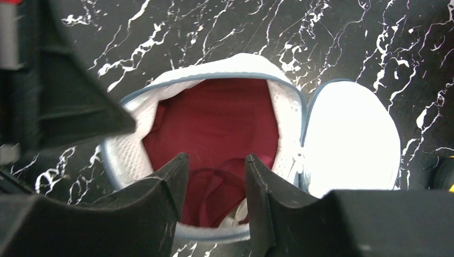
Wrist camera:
Is my end effector aligned on the laundry bag at (219, 111) inside 0.02 meters? Yes or no?
no
how far do I still have to push forward to be even with the laundry bag at (219, 111)
Use meters. Just the number.
0.07
